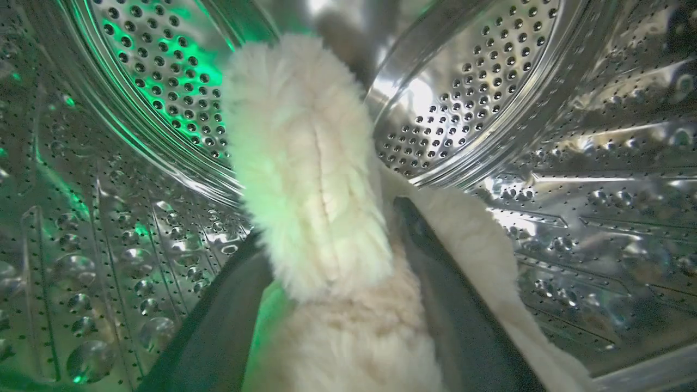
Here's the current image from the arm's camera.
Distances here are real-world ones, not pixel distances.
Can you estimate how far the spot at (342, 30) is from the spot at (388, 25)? It's about 0.043 m.
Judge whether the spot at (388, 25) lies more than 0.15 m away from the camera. Yes.
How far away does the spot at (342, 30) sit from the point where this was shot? Estimated at 0.248 m.
